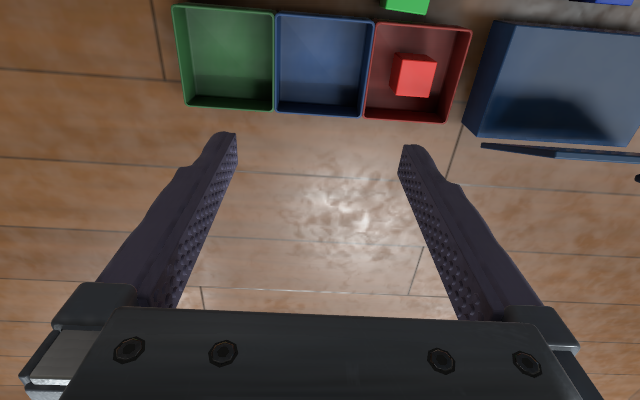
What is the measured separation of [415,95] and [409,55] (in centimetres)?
5.3

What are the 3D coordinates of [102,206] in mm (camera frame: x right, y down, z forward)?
(-384, 11, 589)

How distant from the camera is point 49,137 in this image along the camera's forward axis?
0.52 meters

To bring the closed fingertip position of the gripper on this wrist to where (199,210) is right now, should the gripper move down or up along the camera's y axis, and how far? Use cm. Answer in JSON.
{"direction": "down", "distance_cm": 2.6}

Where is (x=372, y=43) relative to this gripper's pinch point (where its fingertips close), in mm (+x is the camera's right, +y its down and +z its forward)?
(65, -169, 243)

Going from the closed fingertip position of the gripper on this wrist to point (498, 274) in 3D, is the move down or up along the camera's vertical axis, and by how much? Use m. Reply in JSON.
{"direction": "down", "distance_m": 0.043}

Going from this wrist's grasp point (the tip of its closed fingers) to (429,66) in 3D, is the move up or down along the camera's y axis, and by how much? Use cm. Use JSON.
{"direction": "up", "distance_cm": 14.3}

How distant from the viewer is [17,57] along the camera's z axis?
17.87 inches

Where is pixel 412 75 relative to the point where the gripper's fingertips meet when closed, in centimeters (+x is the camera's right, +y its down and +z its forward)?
(11.7, -13.4, 25.5)

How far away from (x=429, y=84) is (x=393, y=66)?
5.8cm

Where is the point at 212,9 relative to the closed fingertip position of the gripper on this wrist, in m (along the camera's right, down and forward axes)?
(-0.124, -0.198, 0.220)

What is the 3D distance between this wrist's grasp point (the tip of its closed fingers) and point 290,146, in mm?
372

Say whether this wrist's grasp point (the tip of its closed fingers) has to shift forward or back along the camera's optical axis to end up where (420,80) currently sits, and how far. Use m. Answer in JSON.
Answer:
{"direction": "forward", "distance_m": 0.258}

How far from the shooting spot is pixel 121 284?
0.246ft

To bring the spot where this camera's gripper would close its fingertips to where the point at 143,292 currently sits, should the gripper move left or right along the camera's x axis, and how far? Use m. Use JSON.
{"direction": "left", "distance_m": 0.041}

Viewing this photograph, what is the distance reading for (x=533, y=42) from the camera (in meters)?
0.40

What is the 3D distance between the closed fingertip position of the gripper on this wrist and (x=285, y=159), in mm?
383

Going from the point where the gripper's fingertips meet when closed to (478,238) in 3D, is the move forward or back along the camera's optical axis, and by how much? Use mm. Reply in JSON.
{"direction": "back", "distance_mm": 63}

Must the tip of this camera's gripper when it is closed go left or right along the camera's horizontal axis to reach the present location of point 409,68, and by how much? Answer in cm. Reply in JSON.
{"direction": "right", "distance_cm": 11.2}

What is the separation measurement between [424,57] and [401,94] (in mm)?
55
